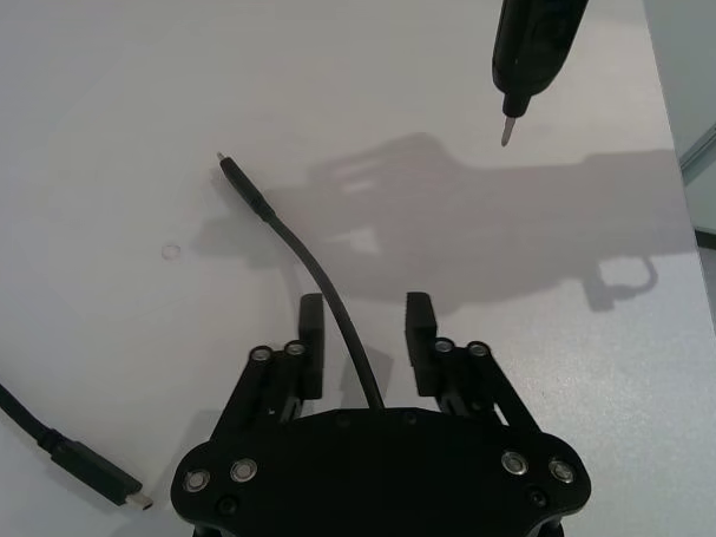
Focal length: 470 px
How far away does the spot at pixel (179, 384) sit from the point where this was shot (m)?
0.168 m, roughly.

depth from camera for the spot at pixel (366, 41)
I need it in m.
Its depth is about 0.271 m.

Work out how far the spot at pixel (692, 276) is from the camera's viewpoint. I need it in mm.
214 mm.

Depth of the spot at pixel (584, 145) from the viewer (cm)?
It's 24.8 cm away.

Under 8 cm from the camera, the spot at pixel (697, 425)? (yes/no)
No

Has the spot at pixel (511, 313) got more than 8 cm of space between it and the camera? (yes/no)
Yes

